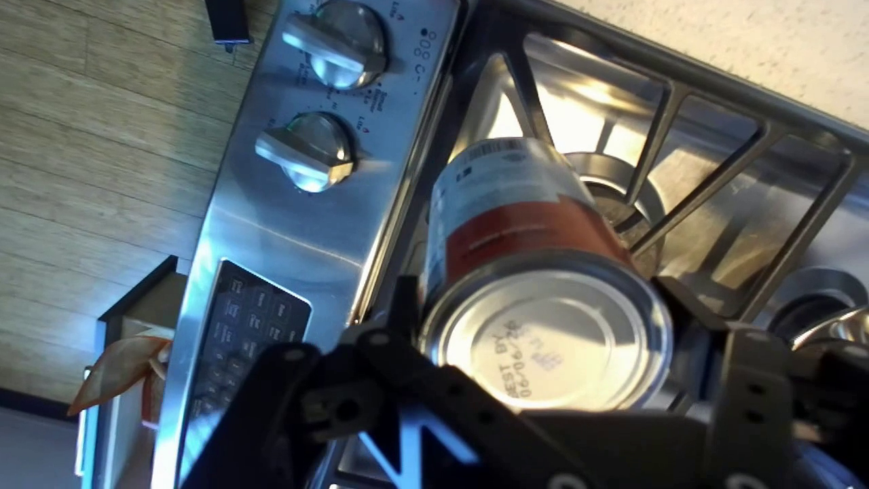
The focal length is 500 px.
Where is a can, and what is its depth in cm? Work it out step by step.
Location: (547, 316)
Endpoints: (423, 273), (639, 275)
Size in the image = √((639 - 423)² + (275 - 273)²) = 216 px
Actual size ≈ 6.2 cm
Distance from the camera = focal length × actual size / size in the image = 500 × 6.2 / 216 = 14.4 cm
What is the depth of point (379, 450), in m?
0.115
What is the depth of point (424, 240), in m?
0.337
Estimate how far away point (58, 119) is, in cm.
126.0
